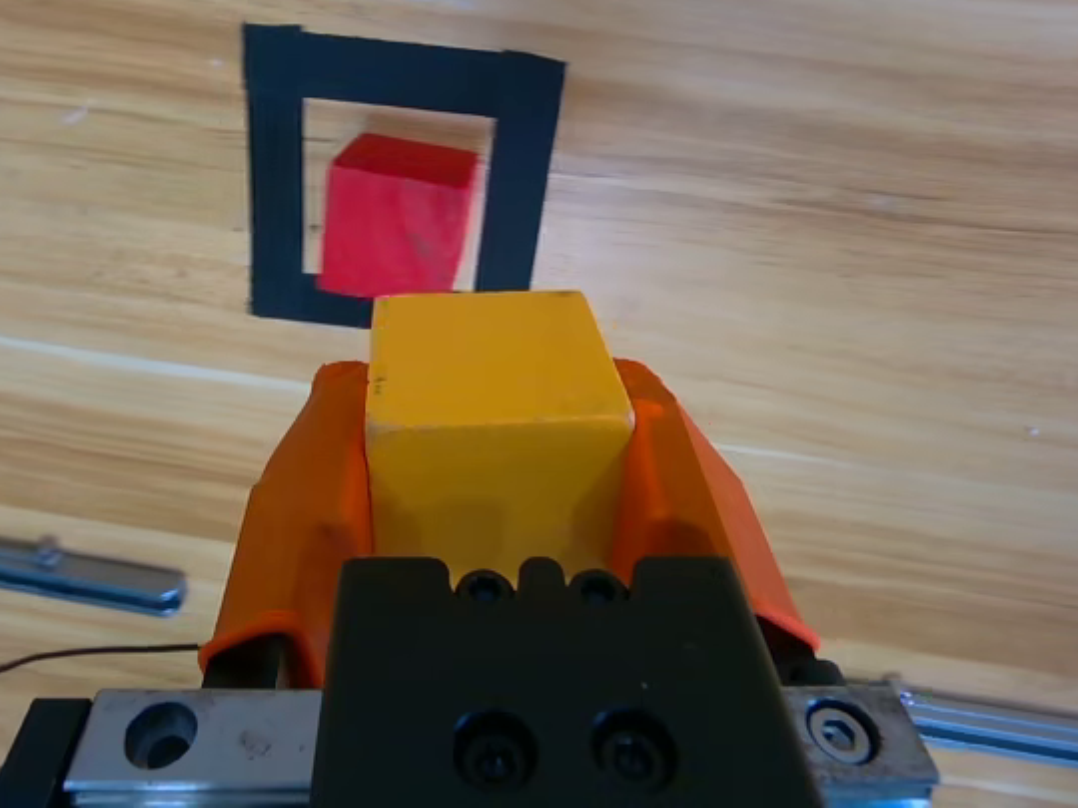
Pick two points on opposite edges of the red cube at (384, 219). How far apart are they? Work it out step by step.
Physical size ≈ 4.2 cm
Edges: (323, 209), (467, 233)
Size in the image = √((467 − 323)² + (233 − 209)²) = 146 px
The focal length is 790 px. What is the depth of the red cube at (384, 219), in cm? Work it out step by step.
Depth = focal length × physical size / size in the image = 790 × 4.2 / 146 = 22.7 cm
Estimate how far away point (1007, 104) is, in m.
0.229
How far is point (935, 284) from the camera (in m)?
0.257
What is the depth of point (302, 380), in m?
0.306
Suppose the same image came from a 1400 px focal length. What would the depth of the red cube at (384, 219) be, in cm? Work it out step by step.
Depth = focal length × physical size / size in the image = 1400 × 4.2 / 146 = 40.3 cm
